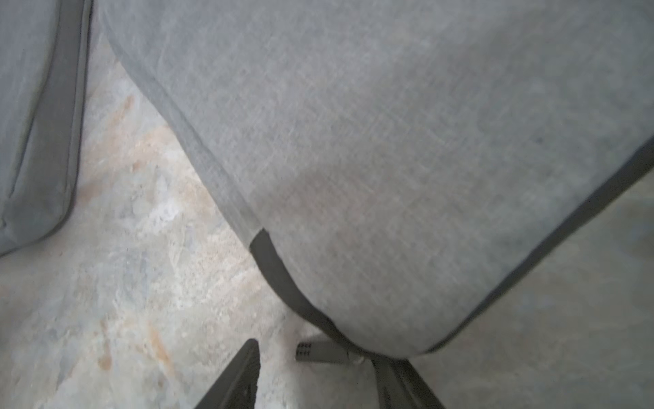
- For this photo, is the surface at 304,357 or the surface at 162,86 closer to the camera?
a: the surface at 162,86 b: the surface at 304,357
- b
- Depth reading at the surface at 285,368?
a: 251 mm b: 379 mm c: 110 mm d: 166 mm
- c
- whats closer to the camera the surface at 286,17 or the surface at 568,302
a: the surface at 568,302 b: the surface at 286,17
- a
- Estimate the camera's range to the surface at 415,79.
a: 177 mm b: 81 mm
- b
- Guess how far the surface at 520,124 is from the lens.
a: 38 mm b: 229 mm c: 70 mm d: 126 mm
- c
